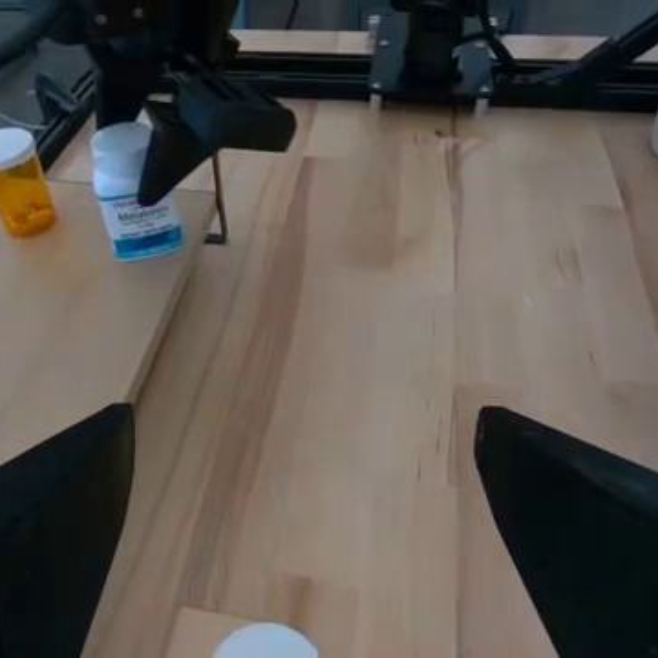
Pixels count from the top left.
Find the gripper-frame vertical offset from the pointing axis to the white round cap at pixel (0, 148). 3.8 cm up.
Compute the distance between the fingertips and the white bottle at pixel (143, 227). 31.3 cm.
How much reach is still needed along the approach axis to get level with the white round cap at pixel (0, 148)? 31.5 cm.
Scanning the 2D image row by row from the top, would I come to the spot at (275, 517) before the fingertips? No.
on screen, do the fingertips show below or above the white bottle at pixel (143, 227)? Below.
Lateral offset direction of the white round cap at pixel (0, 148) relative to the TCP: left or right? Left.
